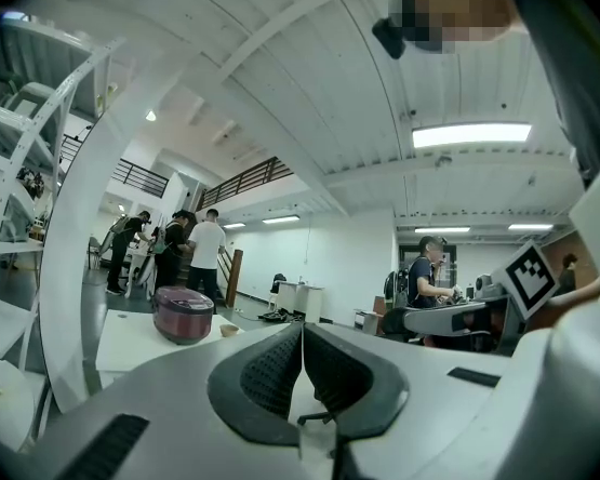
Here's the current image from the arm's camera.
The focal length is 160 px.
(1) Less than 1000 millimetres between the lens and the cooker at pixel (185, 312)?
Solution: yes
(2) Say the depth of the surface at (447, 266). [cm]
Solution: 399.5 centimetres
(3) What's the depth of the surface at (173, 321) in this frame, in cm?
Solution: 53.9 centimetres
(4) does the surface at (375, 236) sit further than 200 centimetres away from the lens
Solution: yes
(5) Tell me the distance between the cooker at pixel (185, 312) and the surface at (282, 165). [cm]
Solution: 371.1 centimetres
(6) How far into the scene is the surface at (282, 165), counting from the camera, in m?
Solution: 3.647 metres
